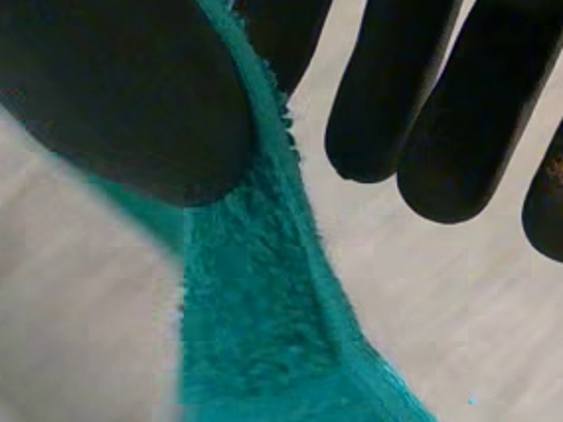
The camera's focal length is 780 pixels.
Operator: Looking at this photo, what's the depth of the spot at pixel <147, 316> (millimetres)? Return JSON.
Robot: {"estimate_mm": 631}
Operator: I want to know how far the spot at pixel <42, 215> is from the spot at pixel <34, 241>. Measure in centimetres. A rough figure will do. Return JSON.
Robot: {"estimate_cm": 2}
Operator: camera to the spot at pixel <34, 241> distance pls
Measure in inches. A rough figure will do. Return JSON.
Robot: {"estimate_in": 26}
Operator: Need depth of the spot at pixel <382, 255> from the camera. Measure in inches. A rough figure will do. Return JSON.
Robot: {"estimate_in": 24}
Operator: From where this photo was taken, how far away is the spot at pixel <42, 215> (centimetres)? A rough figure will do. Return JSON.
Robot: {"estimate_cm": 65}
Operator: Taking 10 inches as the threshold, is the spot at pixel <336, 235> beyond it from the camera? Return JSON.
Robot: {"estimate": true}
